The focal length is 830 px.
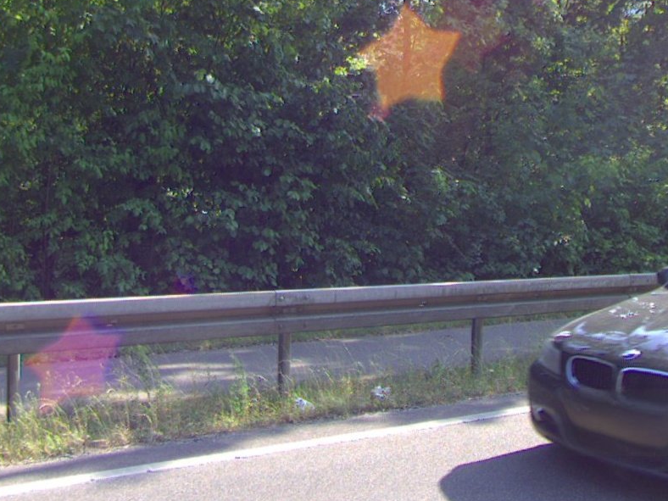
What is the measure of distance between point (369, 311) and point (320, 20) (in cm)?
455

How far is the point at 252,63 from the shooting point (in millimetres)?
9917

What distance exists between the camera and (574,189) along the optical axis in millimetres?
13122

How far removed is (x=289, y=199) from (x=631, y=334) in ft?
12.9

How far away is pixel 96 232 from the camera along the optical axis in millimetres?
8816

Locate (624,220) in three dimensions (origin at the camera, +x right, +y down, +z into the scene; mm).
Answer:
(4663, -483, 13815)

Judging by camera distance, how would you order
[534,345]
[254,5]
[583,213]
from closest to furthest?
[534,345] < [254,5] < [583,213]

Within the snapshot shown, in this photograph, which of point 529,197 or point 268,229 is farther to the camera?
point 529,197

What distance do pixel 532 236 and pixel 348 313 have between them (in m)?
6.81

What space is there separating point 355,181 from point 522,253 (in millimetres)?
2922

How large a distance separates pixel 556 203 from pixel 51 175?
26.3ft

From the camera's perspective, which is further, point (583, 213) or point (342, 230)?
point (583, 213)

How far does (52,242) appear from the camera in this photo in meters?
10.6

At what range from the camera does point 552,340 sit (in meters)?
7.91

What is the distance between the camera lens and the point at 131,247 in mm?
9154

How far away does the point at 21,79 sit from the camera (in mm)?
8435

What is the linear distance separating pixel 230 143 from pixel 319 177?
2495 mm

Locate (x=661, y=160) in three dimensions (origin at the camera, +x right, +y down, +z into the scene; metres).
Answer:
(5.84, -1.57, 15.29)

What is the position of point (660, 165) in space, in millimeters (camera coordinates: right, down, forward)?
(5782, -1462, 15180)

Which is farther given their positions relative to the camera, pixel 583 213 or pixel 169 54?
pixel 583 213

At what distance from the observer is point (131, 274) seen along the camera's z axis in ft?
29.6

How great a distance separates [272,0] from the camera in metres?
8.80

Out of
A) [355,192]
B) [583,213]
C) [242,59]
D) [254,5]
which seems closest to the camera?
[254,5]
